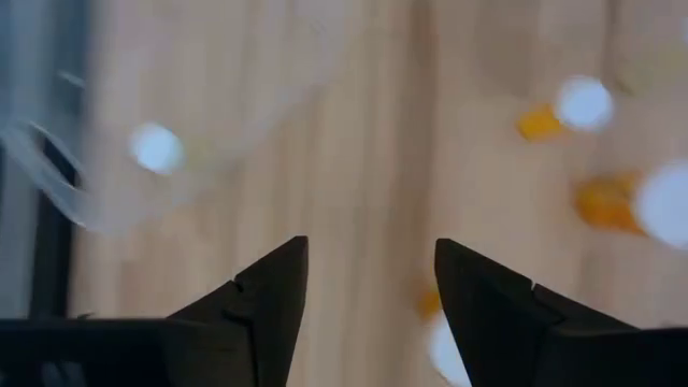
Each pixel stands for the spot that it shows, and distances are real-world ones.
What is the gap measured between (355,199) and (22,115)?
0.890 feet

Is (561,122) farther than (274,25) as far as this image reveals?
No

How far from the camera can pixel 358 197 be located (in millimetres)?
264

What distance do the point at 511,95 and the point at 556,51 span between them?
0.150 feet

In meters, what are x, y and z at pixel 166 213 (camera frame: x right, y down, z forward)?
(-0.142, 0.013, 0.272)

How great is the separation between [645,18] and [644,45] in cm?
1.9

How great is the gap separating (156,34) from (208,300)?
28.5 centimetres

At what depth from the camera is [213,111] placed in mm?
271

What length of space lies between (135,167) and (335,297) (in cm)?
18.8

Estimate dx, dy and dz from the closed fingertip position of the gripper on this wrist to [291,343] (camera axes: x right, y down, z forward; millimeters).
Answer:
(-24, 17, -24)

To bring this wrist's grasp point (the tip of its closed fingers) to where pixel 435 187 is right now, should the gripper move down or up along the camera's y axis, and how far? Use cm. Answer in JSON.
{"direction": "up", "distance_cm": 2.6}

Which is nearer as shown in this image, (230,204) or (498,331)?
(498,331)

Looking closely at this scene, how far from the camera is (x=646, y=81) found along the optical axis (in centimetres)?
24.9

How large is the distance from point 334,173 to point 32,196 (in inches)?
9.13

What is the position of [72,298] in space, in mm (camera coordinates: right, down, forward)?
(-214, 79, 268)

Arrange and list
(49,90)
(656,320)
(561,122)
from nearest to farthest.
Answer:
(561,122)
(656,320)
(49,90)

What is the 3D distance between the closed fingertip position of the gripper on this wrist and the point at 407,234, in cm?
15.8

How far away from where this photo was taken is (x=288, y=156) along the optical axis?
0.875ft

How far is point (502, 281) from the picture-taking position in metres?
0.08

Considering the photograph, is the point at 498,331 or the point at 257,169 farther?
the point at 257,169

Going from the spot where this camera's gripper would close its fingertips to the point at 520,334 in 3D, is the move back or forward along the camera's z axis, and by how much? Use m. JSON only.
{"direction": "back", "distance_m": 0.045}

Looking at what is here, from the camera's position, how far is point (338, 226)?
0.868 ft

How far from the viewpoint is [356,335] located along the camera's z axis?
26.3 cm

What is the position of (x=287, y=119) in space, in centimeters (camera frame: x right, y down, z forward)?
(-4.5, -5.9, 26.7)

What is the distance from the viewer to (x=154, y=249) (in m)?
0.27

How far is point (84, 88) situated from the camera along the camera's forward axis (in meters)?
0.28

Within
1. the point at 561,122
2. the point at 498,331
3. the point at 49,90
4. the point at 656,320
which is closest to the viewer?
the point at 498,331
